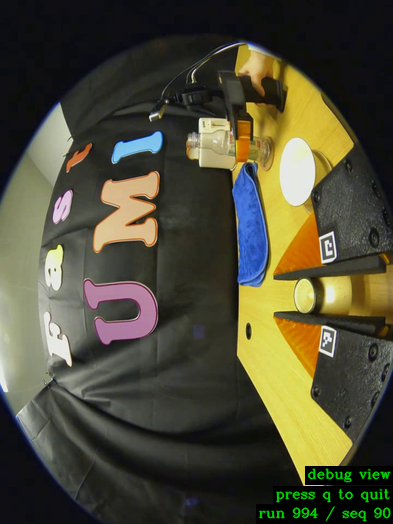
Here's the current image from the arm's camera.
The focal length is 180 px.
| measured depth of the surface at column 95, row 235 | 61.9 cm |
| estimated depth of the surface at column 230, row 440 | 31.5 cm |
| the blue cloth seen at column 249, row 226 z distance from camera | 43.0 cm |
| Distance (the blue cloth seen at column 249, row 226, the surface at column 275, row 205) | 11.9 cm |
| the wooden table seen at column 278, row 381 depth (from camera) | 23.4 cm |
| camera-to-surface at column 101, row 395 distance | 45.2 cm |
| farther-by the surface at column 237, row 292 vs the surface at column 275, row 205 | 34.5 cm |
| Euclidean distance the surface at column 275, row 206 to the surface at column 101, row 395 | 91.1 cm |
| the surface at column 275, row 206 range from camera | 31.8 cm |
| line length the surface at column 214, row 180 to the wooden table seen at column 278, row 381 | 72.3 cm |
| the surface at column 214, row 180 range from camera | 67.9 cm |
